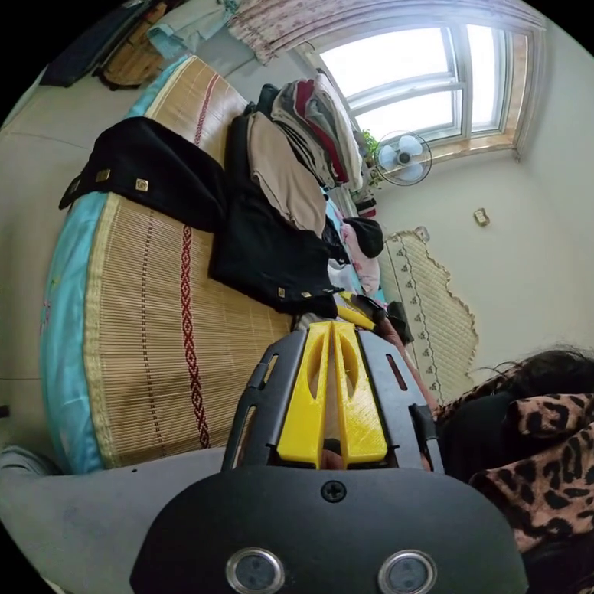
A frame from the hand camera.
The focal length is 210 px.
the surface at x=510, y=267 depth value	1.37 metres
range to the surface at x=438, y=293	1.60 metres
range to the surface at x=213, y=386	0.25 metres
